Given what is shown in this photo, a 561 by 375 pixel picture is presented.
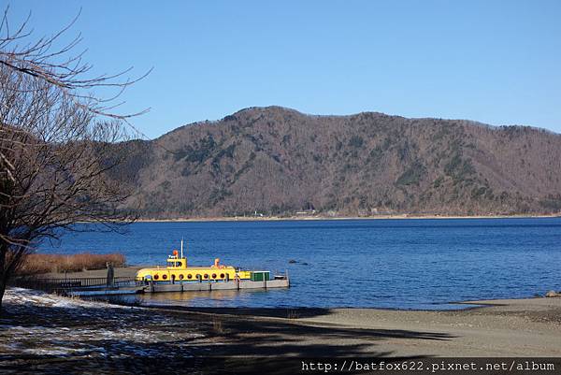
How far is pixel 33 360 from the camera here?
1277 cm

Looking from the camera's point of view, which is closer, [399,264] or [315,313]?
[315,313]

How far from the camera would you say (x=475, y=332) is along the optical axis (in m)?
24.8

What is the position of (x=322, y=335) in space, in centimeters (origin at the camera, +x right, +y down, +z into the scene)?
(112, 396, 1938)

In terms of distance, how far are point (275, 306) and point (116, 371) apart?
1085 inches

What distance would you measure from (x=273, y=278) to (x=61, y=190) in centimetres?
3625

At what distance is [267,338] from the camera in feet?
59.8

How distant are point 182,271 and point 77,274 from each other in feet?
35.8

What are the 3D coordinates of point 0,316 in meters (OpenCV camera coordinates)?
(-6.71, 3.09, 17.31)

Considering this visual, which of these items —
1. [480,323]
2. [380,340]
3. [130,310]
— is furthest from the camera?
[480,323]

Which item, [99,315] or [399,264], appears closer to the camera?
[99,315]

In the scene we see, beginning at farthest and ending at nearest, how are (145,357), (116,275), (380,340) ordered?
(116,275) > (380,340) > (145,357)

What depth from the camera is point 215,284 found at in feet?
158

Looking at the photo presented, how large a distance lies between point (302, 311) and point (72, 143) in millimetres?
18356

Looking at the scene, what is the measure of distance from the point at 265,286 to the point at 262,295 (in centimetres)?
335

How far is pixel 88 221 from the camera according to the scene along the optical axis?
19172 mm

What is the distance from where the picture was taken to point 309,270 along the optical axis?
6981cm

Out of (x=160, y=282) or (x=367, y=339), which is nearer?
(x=367, y=339)

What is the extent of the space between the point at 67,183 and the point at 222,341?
6143mm

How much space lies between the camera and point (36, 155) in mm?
16500

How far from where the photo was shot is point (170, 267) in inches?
2041

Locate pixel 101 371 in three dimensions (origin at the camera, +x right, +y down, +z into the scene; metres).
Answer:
(-3.12, 3.21, 12.59)

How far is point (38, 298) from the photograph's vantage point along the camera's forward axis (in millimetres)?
21719
